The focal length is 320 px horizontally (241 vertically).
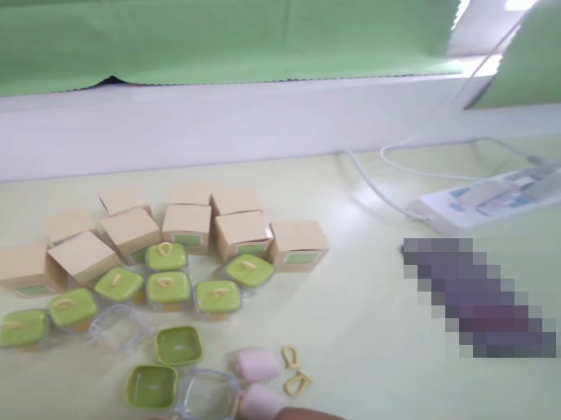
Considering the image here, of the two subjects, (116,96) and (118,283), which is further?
(116,96)

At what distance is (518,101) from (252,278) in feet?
1.80

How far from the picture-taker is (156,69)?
0.43m

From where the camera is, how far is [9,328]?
227 millimetres

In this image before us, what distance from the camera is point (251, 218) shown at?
36.4 cm

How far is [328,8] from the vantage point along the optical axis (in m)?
0.52

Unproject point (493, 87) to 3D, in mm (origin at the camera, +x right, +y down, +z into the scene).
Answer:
(281, -222, 581)

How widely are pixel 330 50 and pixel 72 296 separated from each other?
55.2cm

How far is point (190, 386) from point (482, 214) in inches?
17.07

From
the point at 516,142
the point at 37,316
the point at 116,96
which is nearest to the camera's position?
the point at 37,316

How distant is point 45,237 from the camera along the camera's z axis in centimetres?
29.5

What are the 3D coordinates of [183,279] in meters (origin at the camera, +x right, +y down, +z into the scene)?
(-0.097, 0.095, 0.311)

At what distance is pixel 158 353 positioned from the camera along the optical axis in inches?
11.02

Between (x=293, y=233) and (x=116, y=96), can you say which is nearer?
(x=293, y=233)

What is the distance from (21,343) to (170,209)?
0.23m

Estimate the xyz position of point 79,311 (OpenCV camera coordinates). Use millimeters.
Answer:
(-187, 128, 260)

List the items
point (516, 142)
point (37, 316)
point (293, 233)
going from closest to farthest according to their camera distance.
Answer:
point (37, 316), point (293, 233), point (516, 142)

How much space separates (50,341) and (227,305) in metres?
0.19

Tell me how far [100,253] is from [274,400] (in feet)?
0.76

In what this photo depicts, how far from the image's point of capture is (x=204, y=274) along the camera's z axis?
36.9 centimetres

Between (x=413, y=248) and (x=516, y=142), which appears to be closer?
(x=413, y=248)

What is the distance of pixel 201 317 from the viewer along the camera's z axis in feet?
1.03

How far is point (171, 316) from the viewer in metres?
0.31
